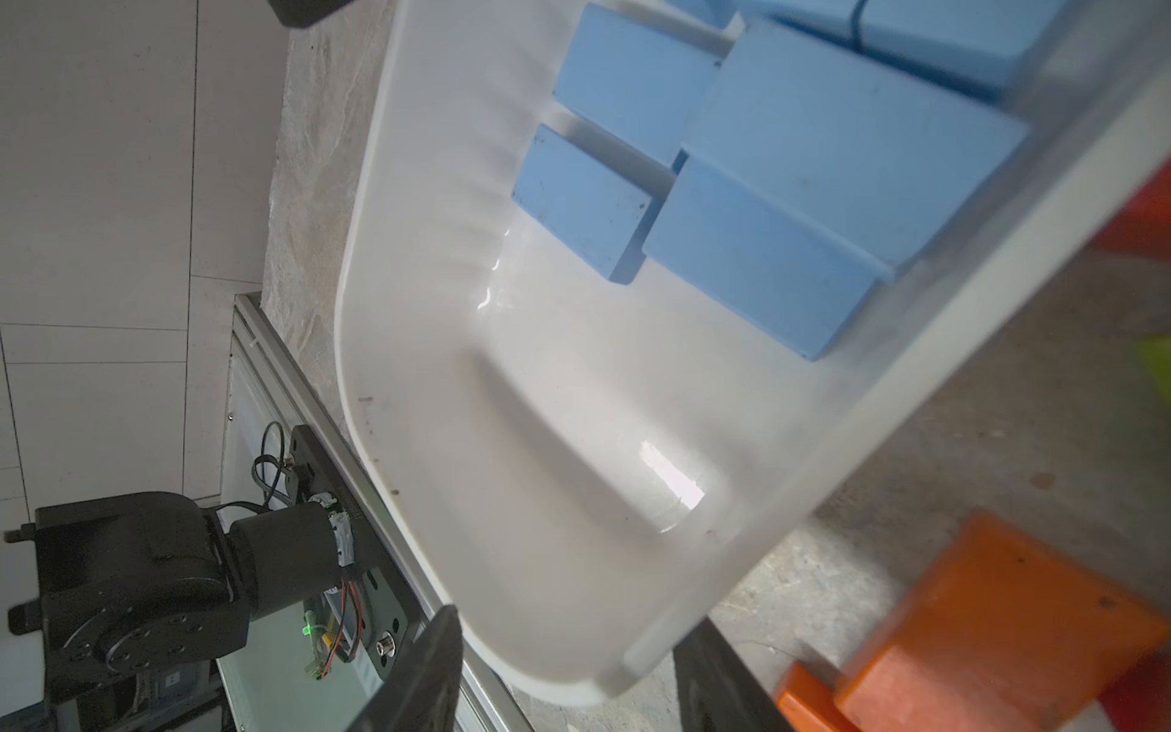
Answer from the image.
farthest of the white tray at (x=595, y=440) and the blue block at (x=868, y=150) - the white tray
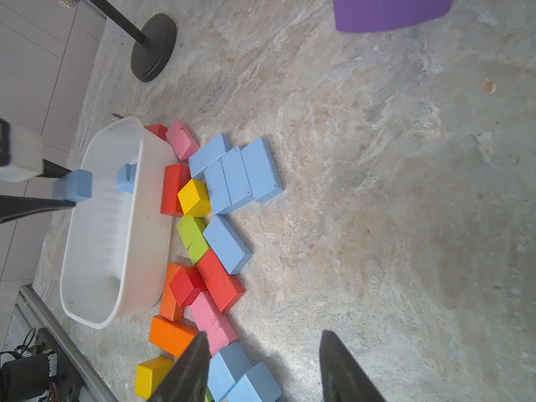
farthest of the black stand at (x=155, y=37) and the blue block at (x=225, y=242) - the black stand
